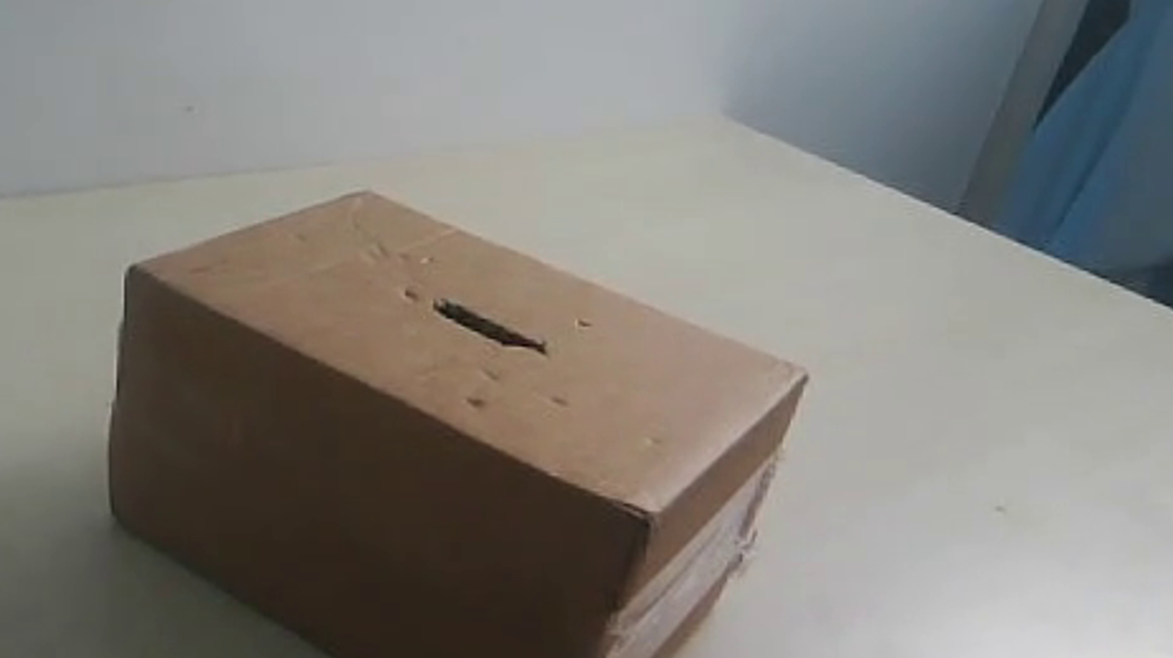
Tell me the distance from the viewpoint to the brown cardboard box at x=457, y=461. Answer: Roughly 35.8 centimeters.
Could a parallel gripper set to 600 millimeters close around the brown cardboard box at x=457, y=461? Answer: yep
